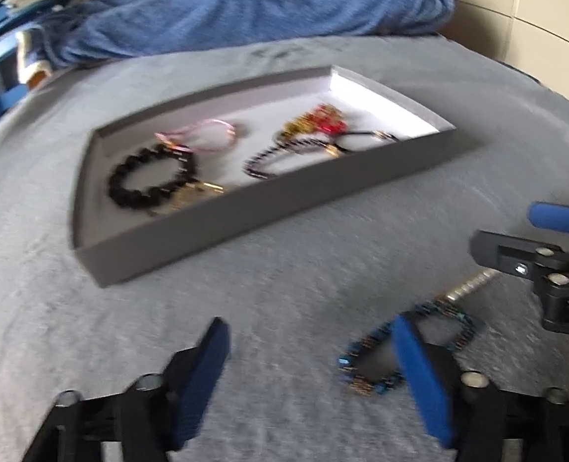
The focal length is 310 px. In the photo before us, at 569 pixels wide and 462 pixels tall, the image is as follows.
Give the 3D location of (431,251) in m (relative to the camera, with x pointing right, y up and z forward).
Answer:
(0.090, -0.012, 0.172)

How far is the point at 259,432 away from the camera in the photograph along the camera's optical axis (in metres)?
0.108

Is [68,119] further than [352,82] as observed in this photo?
Yes

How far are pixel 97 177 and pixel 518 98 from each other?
65.3 centimetres

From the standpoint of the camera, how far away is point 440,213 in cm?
19.6

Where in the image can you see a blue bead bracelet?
[451,314]

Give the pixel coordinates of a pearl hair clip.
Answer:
[468,286]

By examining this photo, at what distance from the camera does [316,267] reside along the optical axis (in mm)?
168

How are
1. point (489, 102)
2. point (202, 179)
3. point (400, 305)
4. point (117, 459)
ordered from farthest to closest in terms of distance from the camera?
point (489, 102), point (202, 179), point (400, 305), point (117, 459)

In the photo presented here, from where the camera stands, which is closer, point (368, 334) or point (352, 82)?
point (368, 334)

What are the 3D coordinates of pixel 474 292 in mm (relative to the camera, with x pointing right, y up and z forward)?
(108, -35, 148)

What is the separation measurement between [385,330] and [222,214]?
0.106 m

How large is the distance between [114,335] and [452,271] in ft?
0.647

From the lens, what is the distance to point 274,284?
161 mm

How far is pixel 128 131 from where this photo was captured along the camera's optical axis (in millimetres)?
275

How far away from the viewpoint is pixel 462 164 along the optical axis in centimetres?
24.1

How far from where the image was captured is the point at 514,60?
94.3 centimetres

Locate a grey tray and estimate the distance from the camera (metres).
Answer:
(262, 215), 0.184 metres

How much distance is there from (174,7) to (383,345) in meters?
0.963

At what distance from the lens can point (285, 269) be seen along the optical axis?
16.9 cm
